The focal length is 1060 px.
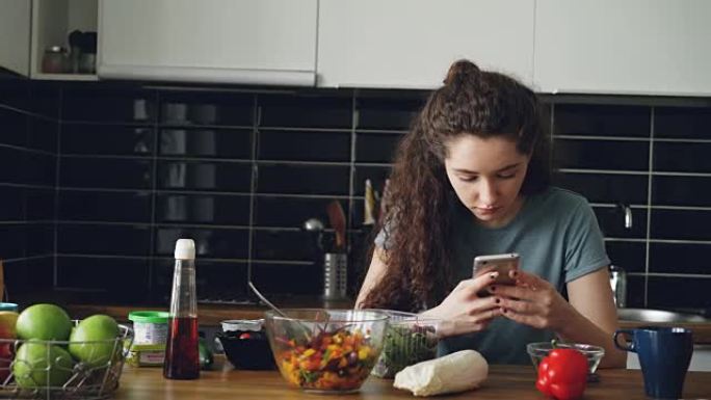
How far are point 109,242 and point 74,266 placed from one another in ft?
0.45

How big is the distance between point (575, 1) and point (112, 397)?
78.9 inches

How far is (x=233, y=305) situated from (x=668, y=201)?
1416mm

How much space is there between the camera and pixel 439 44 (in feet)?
9.96

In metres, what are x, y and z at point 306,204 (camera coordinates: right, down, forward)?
(-0.16, 0.01, 3.39)

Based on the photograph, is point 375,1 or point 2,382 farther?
point 375,1

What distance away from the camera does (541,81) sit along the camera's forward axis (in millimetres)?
3023

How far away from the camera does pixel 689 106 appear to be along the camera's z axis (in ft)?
10.7

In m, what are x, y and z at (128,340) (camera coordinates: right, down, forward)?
(-0.32, 0.20, 1.51)

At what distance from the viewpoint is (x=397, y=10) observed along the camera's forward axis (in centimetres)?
304

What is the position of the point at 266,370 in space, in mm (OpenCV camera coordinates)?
(-148, 283, 1757)

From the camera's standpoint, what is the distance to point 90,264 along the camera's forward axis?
11.2ft

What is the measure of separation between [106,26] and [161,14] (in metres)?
0.16

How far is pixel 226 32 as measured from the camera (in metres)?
3.06

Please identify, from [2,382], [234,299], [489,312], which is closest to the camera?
[2,382]

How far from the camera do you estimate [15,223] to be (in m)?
3.12

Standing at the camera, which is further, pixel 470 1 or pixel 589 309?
pixel 470 1

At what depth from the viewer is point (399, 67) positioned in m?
3.04

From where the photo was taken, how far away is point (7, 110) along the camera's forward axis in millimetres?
3061

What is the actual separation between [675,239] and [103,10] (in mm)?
1881

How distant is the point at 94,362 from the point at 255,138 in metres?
1.99

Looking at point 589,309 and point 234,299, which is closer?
point 589,309

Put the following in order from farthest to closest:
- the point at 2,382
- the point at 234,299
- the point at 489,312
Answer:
the point at 234,299
the point at 489,312
the point at 2,382
